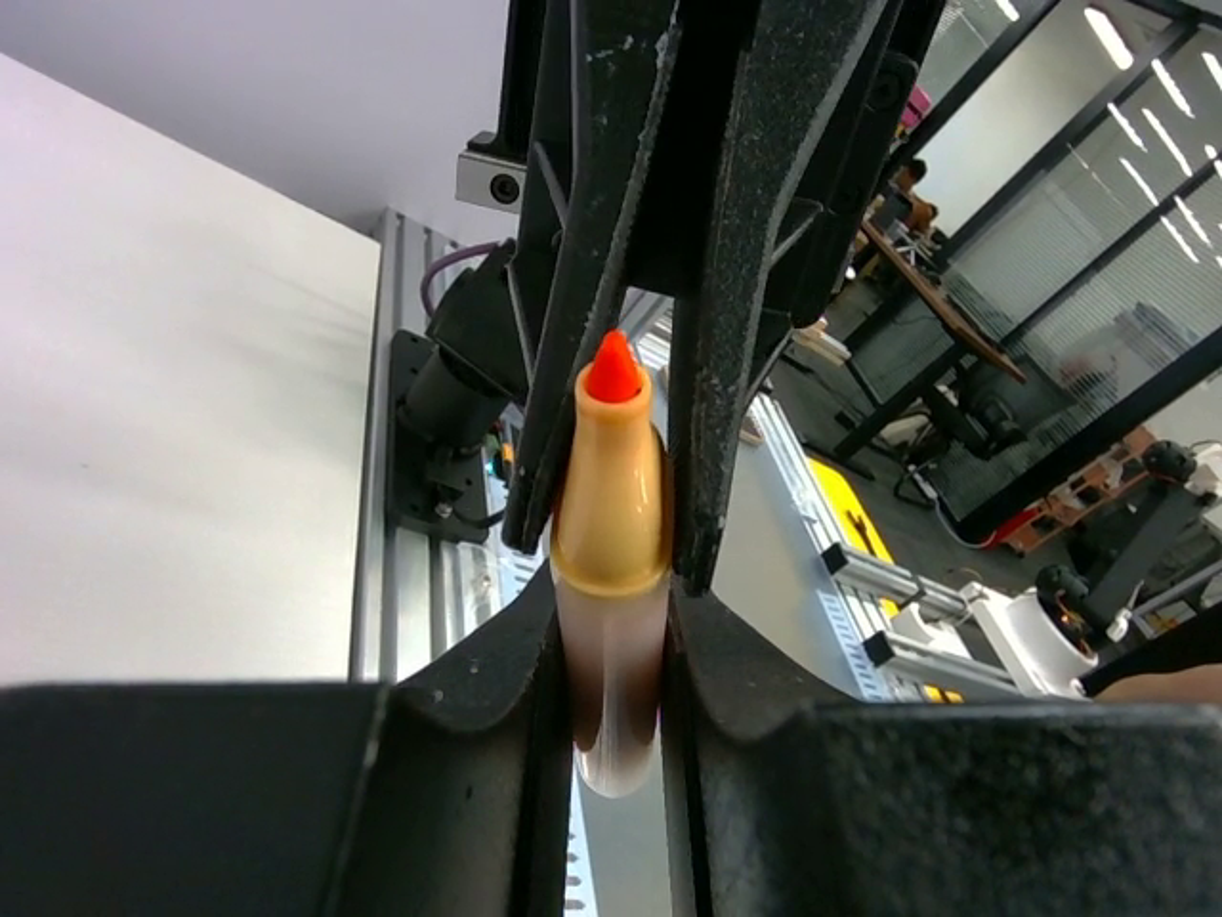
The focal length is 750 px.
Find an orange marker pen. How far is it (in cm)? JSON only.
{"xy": [613, 514], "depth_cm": 8.3}
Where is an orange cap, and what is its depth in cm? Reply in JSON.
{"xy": [613, 383], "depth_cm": 7.8}
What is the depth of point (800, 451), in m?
1.002
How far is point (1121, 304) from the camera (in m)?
3.786
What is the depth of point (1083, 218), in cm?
402.5
